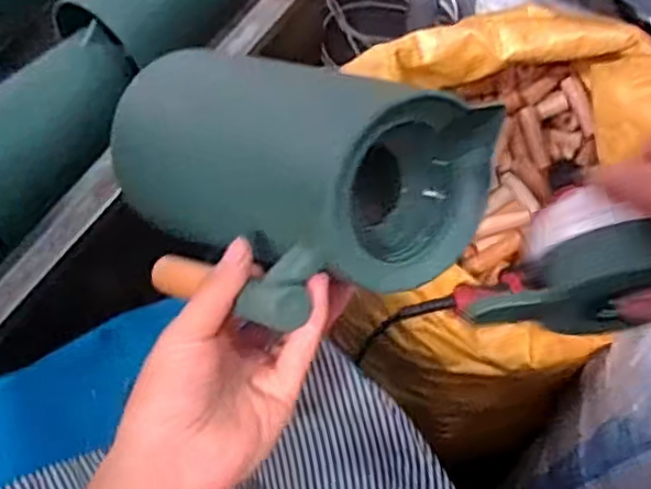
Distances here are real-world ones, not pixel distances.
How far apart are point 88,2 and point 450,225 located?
553mm

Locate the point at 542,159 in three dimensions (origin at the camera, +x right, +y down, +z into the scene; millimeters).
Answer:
(267, -99, 850)

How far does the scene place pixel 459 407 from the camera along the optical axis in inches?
30.80

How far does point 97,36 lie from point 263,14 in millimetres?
184

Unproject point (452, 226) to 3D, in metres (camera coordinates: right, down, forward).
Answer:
(0.065, -0.007, 0.346)

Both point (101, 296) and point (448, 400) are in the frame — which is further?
point (448, 400)

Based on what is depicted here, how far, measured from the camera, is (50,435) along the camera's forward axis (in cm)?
54.4

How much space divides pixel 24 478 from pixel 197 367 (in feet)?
1.047

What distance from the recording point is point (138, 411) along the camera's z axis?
29.4 cm

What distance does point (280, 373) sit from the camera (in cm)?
32.9

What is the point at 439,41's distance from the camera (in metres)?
0.820

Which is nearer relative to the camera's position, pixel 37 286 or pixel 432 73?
pixel 37 286

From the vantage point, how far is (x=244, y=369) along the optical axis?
33.8cm

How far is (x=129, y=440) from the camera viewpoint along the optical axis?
0.950 ft

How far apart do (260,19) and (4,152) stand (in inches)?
12.35

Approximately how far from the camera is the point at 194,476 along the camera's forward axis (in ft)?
0.920

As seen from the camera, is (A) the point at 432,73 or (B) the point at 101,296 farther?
(A) the point at 432,73

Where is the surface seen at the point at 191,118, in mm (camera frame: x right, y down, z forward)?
(-88, -80, 445)

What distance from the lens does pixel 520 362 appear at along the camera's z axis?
70.7 cm

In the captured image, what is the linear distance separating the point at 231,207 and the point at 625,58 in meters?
0.562

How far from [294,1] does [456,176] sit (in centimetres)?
53.3
